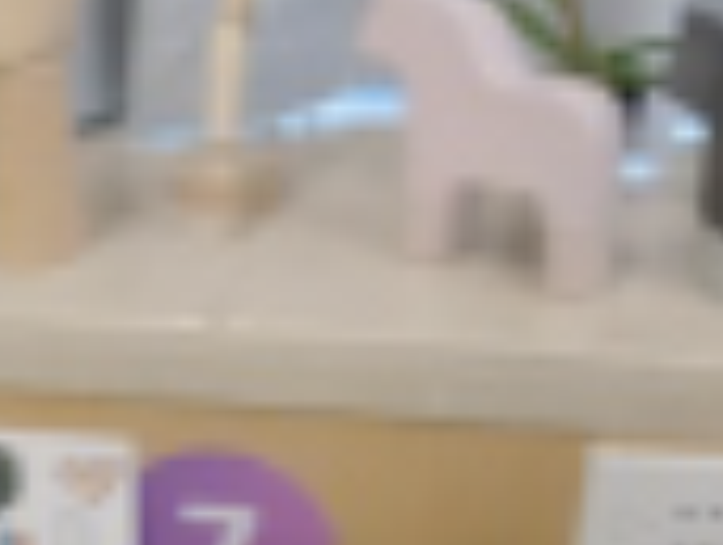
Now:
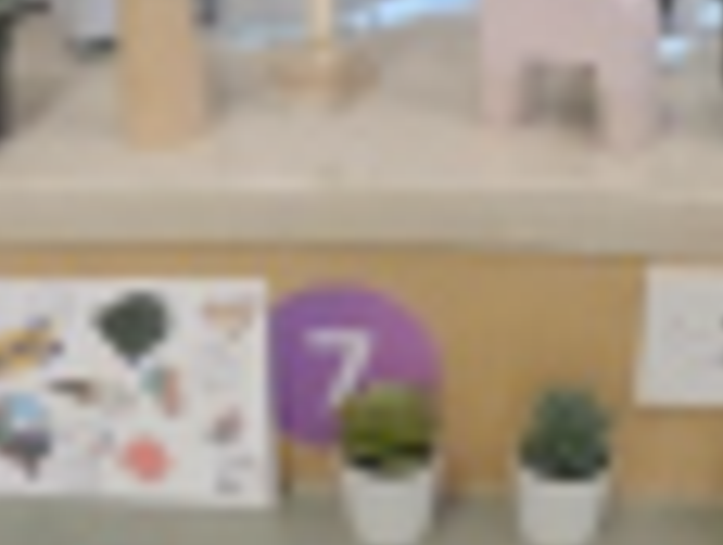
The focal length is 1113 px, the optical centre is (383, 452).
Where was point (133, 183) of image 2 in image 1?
out of view
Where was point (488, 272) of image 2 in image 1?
[397, 442]
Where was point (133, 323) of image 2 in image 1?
out of view
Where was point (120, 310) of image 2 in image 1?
out of view
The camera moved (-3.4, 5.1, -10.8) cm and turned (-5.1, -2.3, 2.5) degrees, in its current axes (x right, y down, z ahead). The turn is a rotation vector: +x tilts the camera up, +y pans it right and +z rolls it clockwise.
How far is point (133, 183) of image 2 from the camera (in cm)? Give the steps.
In image 1: out of view, so can't triangulate
Estimated depth ≈ 63.2 cm
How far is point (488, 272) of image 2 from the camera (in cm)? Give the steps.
In image 1: (397, 442)
Lens distortion: small
With the camera's turn undone = (397, 442) rotated by (5.1, 2.3, -2.5) degrees = (439, 341)
Shift in y = 341 - 272 = 69 px
Pixels from centre = 341 - 452 = -111 px
Depth = (focal length × move down - pixels from centre × move ahead) / shift = (1113 × 5.1 - (-111) × (-10.8)) / 69 = (5676.3 - 1198.8) / 69 = 4477.5 / 69 = 64.9 cm
